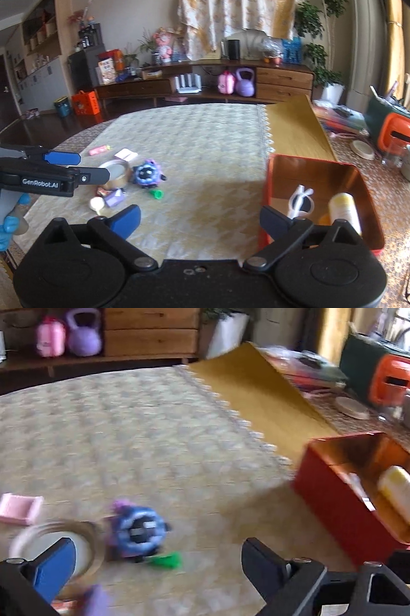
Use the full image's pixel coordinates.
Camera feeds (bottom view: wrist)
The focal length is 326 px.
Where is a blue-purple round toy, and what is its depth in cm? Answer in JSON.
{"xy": [139, 530], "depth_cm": 27.4}
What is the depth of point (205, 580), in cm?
28.1
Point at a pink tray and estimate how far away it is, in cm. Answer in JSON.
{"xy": [17, 508], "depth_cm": 33.1}
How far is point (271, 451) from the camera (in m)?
0.45
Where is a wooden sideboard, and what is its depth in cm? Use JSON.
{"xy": [150, 328], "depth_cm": 159.1}
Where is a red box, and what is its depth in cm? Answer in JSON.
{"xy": [327, 506], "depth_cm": 32.9}
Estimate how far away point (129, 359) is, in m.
1.64
